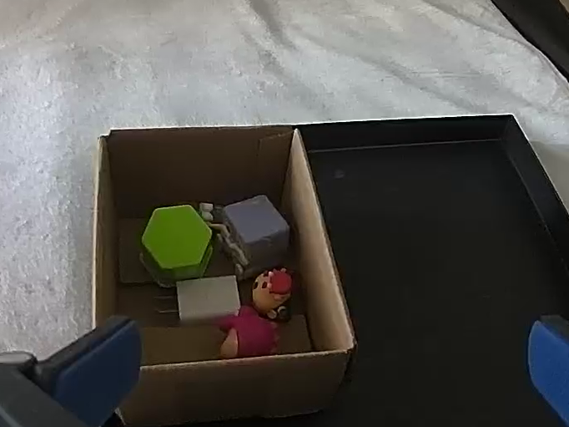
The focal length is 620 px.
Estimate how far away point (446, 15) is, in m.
0.817
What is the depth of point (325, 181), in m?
0.567
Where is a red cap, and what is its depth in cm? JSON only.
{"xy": [279, 283], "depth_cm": 42.7}
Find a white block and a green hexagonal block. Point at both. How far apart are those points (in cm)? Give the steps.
White block: pixel (208, 299), depth ≈ 43.4 cm
Green hexagonal block: pixel (174, 241), depth ≈ 42.0 cm
Gap across the image ≈ 4.8 cm
Depth gap = 43.4 - 42.0 = 1.4 cm
Straight-line distance = sqrt(gap across the image^2 + depth gap^2) = sqrt(4.8^2 + 1.4^2) = 5.0 cm
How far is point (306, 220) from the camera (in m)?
0.435
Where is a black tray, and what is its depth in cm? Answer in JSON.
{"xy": [452, 251], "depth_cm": 52.4}
